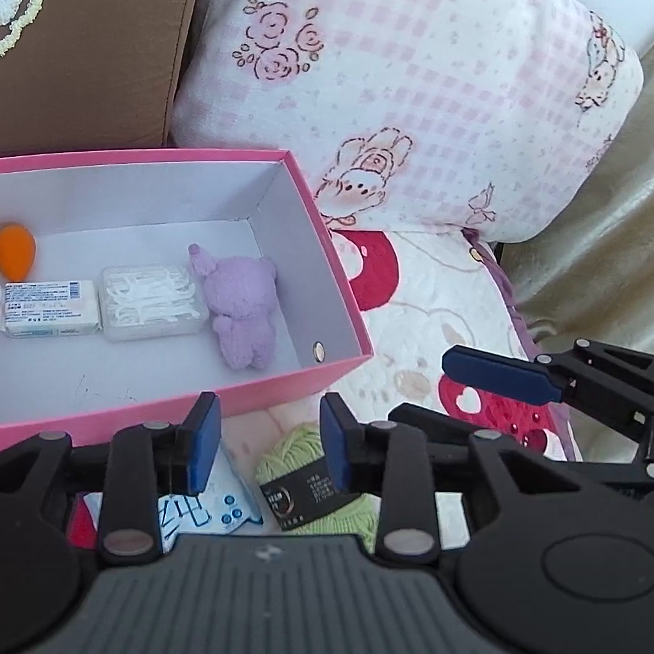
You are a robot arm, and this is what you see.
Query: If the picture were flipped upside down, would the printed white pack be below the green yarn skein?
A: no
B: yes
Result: B
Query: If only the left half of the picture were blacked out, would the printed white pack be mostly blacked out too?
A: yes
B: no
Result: A
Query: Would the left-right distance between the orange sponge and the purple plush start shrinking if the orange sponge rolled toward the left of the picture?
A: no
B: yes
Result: A
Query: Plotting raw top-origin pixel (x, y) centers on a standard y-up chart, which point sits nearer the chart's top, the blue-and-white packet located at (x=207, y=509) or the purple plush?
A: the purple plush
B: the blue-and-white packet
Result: B
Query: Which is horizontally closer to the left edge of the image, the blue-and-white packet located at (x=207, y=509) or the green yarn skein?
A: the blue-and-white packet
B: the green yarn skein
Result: A
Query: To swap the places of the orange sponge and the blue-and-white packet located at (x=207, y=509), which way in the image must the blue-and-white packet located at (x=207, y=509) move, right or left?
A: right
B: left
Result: B
